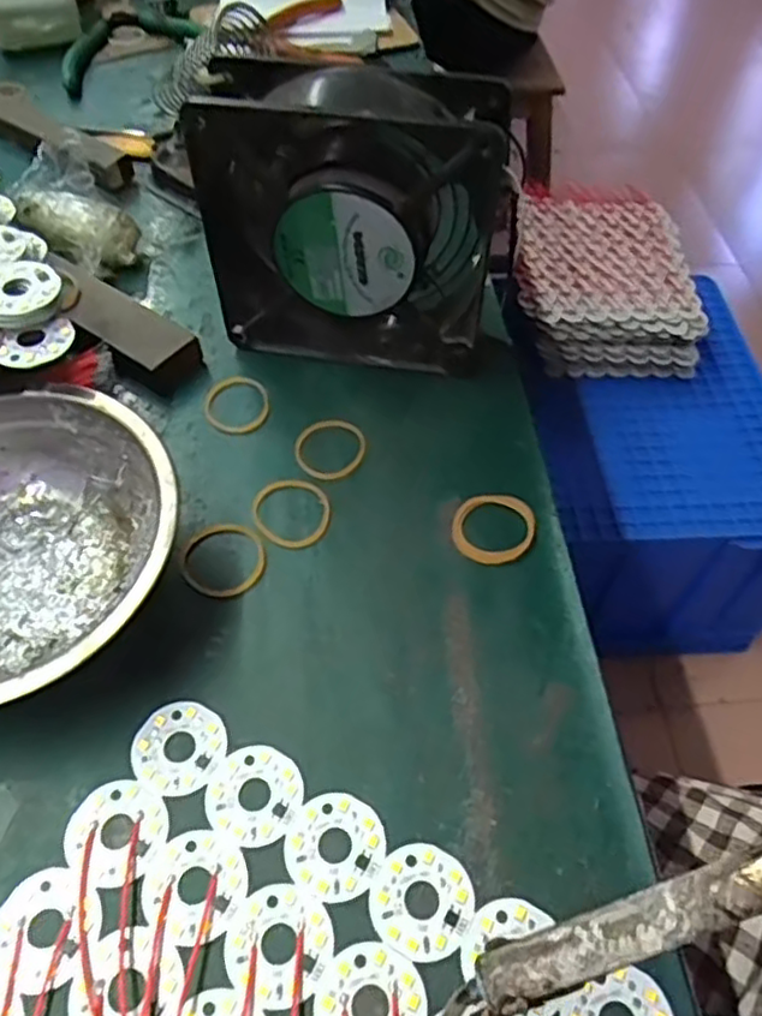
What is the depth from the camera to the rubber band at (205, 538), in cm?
29.2
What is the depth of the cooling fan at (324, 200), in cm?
32.2
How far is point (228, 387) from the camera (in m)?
0.340
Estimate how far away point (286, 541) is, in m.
0.303
